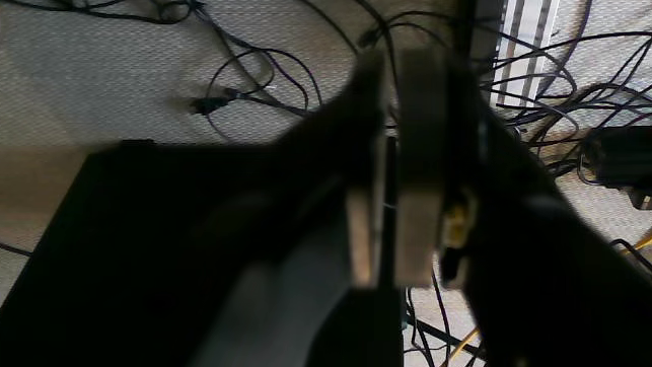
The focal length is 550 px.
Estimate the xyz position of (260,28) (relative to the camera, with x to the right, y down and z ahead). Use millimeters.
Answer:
(-80, -195, 694)

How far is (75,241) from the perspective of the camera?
2.491ft

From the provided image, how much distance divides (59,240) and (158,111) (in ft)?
0.687

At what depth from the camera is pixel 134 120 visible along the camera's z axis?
33.09 inches

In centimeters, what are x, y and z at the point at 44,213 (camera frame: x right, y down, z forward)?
(-47.8, 4.7, 103.4)

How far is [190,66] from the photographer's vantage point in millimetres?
753

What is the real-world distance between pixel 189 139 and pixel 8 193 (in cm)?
36.8

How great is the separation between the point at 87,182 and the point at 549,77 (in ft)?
2.164

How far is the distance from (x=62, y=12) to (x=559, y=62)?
0.635 meters

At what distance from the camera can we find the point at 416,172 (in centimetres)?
9.5

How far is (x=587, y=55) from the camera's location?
66.5 cm

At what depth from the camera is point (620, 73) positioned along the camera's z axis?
0.677 metres

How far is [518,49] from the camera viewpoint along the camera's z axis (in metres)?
0.658

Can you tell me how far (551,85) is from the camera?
2.307 ft

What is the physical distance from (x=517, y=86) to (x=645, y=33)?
0.566 feet

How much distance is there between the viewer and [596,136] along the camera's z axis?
2.451 ft

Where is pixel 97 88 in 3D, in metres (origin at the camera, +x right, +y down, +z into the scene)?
(-0.312, -0.135, 0.807)

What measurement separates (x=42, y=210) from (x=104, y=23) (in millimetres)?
442
